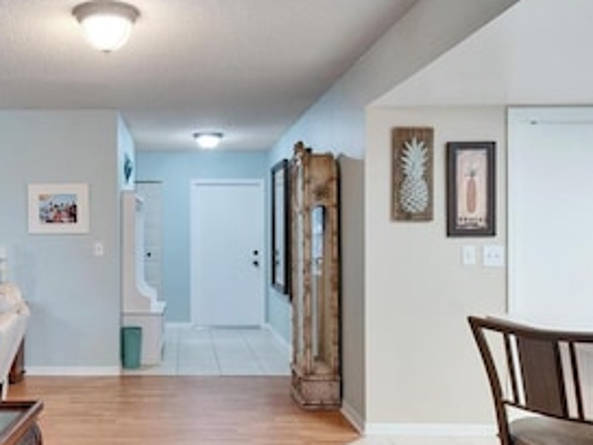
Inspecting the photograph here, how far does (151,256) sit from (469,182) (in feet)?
17.3

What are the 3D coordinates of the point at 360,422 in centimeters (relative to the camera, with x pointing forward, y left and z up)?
(416, -39, -129)

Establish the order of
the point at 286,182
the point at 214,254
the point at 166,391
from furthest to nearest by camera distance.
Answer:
the point at 214,254 → the point at 286,182 → the point at 166,391

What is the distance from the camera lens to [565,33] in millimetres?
2954

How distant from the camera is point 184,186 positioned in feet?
28.9

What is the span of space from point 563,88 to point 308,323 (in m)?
2.14

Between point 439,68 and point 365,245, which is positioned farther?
point 365,245

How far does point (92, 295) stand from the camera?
5.64 m

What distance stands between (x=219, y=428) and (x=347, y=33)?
99.8 inches

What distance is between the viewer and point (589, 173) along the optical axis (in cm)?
443

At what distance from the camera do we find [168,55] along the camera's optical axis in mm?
4170

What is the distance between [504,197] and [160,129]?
4.01 meters

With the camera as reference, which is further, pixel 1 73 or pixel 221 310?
pixel 221 310

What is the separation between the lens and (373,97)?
13.3 ft

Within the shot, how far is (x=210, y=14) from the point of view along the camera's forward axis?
346 cm

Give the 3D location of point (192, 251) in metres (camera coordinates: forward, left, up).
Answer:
(8.74, 1.47, -0.42)

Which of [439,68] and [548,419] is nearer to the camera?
[548,419]

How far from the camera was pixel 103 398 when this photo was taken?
15.5ft

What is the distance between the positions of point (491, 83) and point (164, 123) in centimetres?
378

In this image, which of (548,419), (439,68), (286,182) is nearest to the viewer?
(548,419)

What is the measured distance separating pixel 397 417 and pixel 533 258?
1278 millimetres

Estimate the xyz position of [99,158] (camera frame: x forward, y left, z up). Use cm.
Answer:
(571, 183, 59)

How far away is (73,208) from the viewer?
563cm
